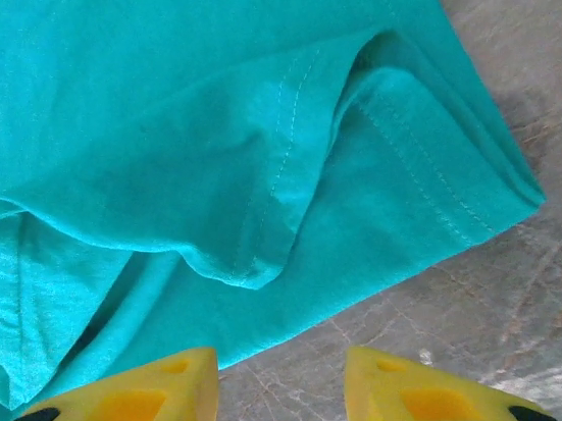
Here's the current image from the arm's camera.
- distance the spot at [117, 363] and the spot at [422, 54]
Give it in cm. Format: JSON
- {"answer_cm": 17.2}
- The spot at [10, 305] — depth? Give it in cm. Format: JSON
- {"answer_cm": 13.6}
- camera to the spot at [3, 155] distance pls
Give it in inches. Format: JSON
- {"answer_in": 8.3}
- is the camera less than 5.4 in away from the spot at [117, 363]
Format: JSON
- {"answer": false}
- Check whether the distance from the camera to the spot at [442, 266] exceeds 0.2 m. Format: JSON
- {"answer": false}
